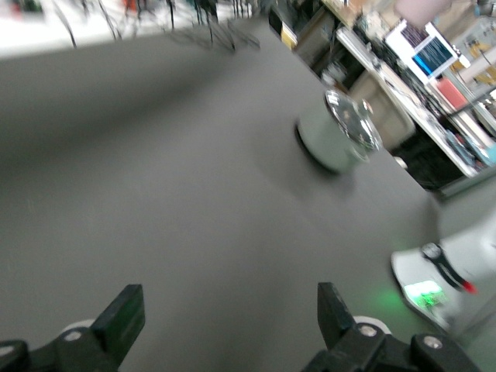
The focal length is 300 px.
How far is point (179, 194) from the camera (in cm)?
56.3
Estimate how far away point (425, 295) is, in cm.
82.0
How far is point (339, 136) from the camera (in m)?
0.839
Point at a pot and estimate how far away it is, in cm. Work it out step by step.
Position in the image: (336, 129)
Endpoints: (317, 104), (368, 161)
Apparent span = sqrt((368 - 317)**2 + (161 - 104)**2) = 76 px
Actual span ~ 22.6 cm
Depth = focal length * actual span / apparent span = 300 * 22.6 / 76 = 89.2 cm
